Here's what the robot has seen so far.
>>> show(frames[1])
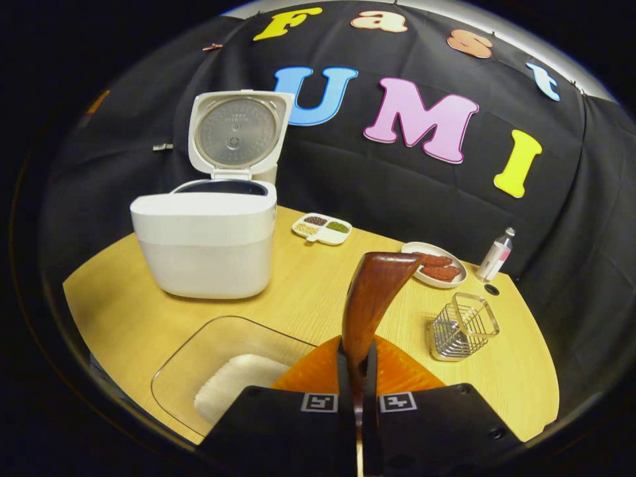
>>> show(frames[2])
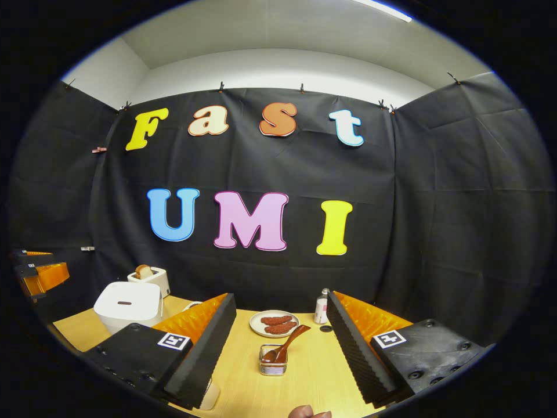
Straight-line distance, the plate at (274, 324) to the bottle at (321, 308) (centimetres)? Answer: 20.6 cm.
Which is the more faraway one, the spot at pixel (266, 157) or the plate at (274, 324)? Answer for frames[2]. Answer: The spot at pixel (266, 157).
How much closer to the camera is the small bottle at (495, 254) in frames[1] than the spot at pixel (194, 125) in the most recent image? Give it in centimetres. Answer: 45.6 cm.
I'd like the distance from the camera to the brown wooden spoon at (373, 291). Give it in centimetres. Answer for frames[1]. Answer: 9.9 cm.
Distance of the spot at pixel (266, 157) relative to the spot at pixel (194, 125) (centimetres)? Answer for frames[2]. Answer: 50.2 cm.
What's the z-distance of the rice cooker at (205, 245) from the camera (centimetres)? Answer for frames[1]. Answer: 24.9 cm.
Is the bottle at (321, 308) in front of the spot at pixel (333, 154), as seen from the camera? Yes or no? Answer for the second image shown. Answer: Yes.
